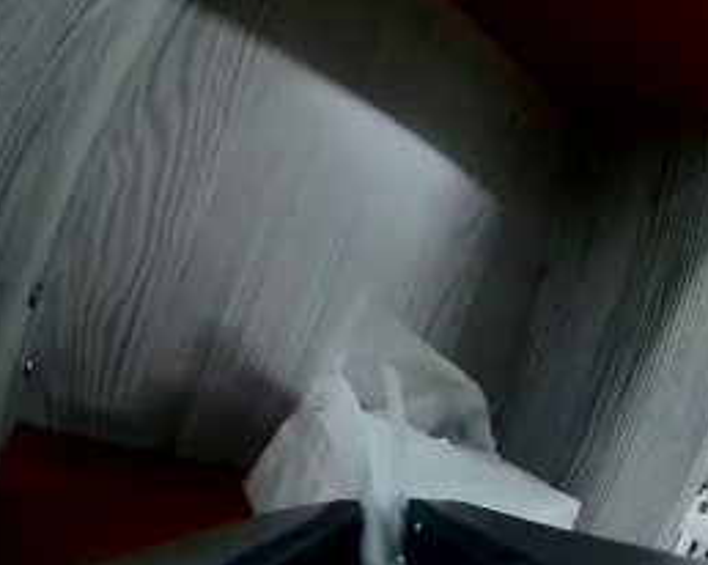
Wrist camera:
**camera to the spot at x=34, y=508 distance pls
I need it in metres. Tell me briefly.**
From the viewpoint of this photo, the spot at x=34, y=508 is 0.098 metres away.

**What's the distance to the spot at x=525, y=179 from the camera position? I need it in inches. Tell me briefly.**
In this image, the depth of the spot at x=525, y=179 is roughly 8.8 inches.

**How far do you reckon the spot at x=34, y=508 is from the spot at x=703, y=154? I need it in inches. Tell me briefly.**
A string stretched from the spot at x=34, y=508 to the spot at x=703, y=154 would measure 12.9 inches.

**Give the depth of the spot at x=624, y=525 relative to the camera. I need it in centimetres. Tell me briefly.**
The spot at x=624, y=525 appears at a camera distance of 15.4 centimetres.

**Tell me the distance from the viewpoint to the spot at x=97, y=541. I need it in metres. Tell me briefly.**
Seen from the camera, the spot at x=97, y=541 lies at a depth of 0.106 metres.

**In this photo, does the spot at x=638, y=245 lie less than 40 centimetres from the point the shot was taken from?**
Yes.

